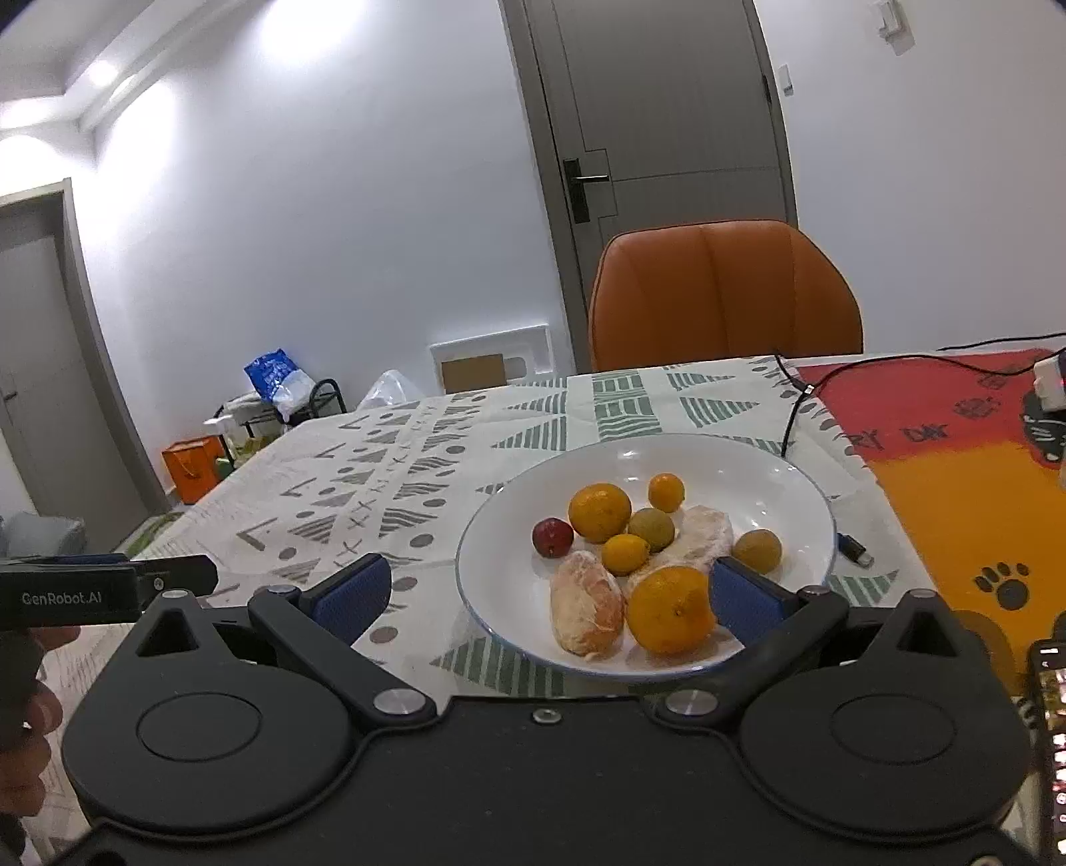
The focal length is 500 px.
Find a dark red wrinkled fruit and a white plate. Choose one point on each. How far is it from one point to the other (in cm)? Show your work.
Dark red wrinkled fruit: pixel (553, 536), depth ≈ 30.0 cm
White plate: pixel (501, 575), depth ≈ 27.4 cm
Gap in the image plane ≈ 3.5 cm
Depth gap = 30.0 − 27.4 = 2.6 cm
Straight-line distance = √(gap in the image plane² + depth gap²) = √(3.5² + 2.6²) = 4.4 cm
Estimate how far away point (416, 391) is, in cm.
184.5
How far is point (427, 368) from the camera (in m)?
1.928
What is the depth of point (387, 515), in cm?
38.7
